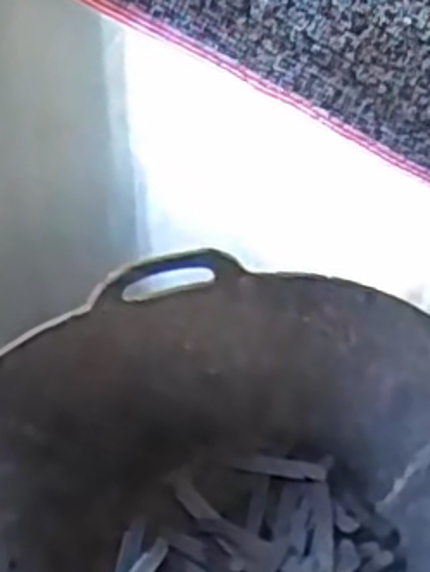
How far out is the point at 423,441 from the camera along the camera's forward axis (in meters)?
0.819

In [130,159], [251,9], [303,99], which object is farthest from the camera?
[130,159]

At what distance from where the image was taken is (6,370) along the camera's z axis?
79.3 centimetres

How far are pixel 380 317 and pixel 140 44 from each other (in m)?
0.355

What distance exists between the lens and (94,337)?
824 mm

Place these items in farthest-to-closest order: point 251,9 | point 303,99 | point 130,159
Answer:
point 130,159 → point 303,99 → point 251,9

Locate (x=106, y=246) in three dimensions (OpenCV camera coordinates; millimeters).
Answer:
(-115, -43, 1047)

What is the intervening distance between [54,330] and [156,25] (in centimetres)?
26.0

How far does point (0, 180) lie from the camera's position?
1.010 metres

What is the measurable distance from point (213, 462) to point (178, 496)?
45 millimetres

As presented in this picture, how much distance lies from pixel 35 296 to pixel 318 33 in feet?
1.545

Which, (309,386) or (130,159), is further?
(130,159)

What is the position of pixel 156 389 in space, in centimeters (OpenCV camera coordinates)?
(-4.9, 8.7, 83.7)

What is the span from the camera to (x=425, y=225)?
112.3cm

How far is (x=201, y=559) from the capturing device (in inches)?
33.53

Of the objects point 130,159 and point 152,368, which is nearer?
point 152,368

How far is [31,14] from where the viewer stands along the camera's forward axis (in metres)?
0.851

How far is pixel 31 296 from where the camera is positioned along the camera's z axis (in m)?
1.105

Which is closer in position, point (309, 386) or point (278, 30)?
point (278, 30)

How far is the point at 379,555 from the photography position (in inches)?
32.62

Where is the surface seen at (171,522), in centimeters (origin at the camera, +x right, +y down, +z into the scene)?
(-3.8, 21.1, 89.4)

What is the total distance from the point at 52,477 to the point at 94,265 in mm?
285

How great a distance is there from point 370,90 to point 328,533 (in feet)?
1.266
